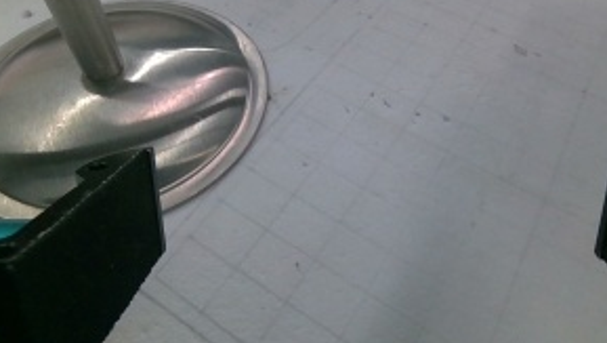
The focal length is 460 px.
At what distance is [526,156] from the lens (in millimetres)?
210

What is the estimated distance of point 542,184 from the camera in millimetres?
202

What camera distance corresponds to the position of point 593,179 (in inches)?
7.97

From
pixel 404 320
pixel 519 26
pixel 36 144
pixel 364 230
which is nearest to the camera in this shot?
pixel 404 320

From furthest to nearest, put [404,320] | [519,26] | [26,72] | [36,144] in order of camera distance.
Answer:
1. [519,26]
2. [26,72]
3. [36,144]
4. [404,320]

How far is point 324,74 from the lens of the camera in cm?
23.9

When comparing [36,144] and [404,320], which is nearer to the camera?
[404,320]

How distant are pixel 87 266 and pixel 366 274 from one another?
123 millimetres

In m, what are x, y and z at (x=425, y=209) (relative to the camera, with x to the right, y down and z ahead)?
(0.053, 0.016, 0.195)

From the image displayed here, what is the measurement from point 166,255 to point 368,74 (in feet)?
0.437

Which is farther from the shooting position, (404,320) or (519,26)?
(519,26)

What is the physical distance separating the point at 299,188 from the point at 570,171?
0.126m

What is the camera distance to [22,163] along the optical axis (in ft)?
0.676

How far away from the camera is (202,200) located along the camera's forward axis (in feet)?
0.651

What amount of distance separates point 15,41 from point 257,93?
0.447ft

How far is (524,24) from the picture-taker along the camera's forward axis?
0.863ft

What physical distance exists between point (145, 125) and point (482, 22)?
0.653 feet

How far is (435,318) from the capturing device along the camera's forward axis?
170 mm

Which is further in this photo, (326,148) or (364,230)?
(326,148)

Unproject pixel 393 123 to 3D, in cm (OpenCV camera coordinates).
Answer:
(4.5, -2.4, 22.1)

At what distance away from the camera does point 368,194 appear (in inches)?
7.86

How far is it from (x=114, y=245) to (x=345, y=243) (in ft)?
0.384

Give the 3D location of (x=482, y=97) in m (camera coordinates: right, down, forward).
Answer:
(0.093, -0.038, 0.230)
